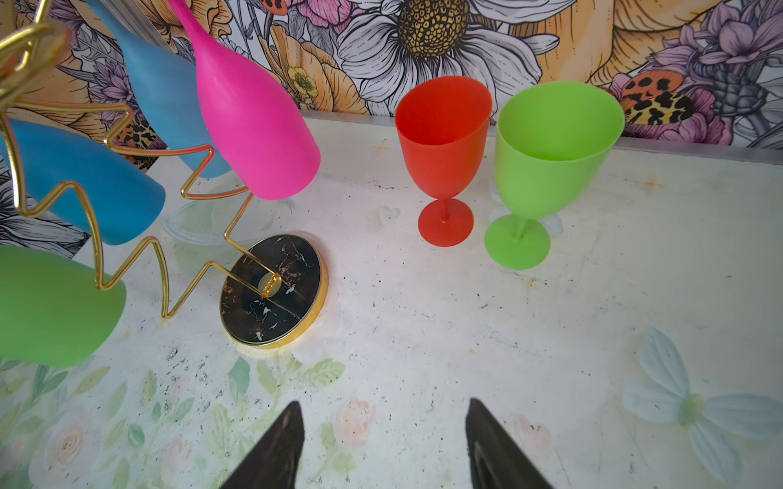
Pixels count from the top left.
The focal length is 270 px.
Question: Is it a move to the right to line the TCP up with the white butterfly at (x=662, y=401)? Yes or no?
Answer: yes

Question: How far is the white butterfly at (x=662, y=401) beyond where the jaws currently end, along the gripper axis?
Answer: 104 mm

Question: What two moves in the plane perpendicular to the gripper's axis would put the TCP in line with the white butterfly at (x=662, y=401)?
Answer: 257 mm to the right, 133 mm down

